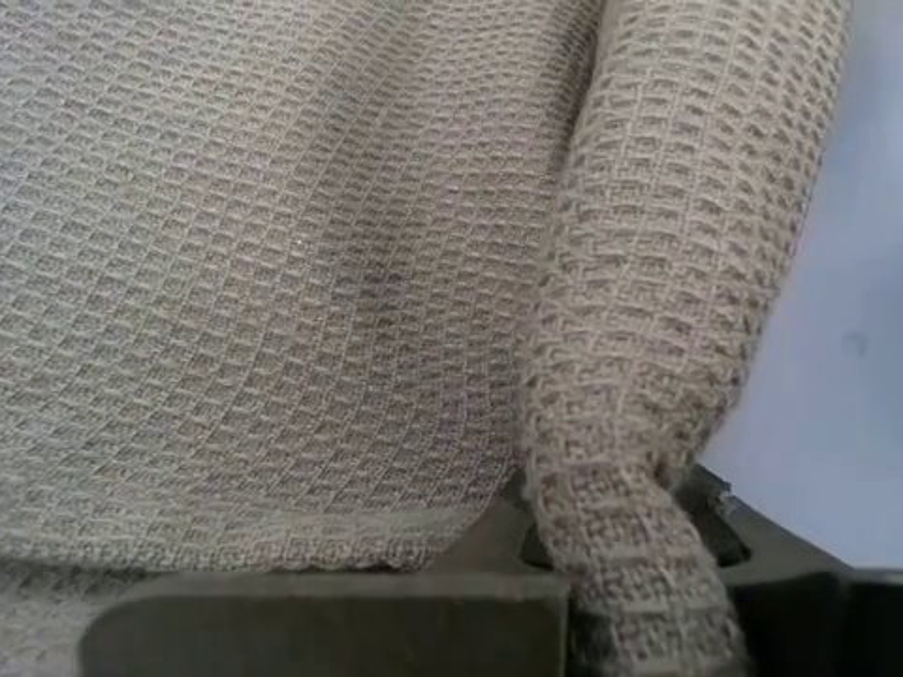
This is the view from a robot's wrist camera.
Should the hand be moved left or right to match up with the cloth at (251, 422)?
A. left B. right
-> A.
